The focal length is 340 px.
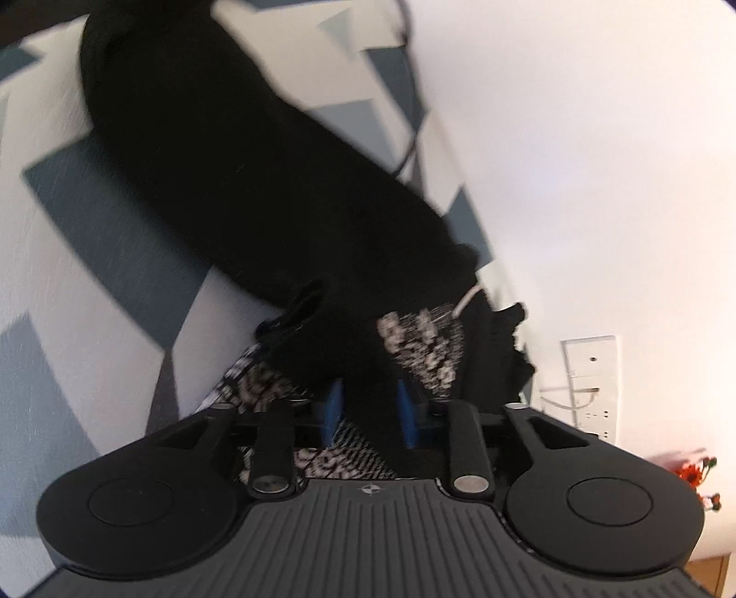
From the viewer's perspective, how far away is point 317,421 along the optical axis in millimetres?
92

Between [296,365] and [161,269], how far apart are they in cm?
7.2

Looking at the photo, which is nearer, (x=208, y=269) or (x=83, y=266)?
(x=83, y=266)

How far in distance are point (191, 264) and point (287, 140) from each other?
0.088 metres

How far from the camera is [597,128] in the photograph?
0.267 m

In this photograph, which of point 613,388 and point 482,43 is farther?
point 613,388

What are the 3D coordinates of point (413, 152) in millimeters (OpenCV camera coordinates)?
(42, -143, 302)

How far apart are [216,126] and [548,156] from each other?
13.06 inches

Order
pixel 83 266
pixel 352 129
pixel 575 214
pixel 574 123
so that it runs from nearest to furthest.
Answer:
pixel 83 266
pixel 352 129
pixel 574 123
pixel 575 214

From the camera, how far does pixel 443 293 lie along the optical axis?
0.922 ft

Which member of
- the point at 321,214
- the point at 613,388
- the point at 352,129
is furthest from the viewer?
the point at 613,388

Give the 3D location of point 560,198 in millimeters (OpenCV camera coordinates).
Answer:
(220, -121, 340)

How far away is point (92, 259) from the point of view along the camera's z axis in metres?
0.104

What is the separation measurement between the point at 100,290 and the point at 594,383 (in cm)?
63.8

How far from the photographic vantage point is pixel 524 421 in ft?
0.273

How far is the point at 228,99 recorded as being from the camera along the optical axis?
0.476 ft

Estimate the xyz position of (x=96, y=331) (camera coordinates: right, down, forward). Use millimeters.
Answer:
(-108, 11, 104)

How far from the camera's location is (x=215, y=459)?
0.218ft

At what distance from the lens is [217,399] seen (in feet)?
0.454

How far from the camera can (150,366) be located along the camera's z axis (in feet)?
0.395

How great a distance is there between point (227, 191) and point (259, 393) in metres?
0.099

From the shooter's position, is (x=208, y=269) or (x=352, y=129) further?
(x=352, y=129)

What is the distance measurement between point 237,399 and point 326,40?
0.273 m
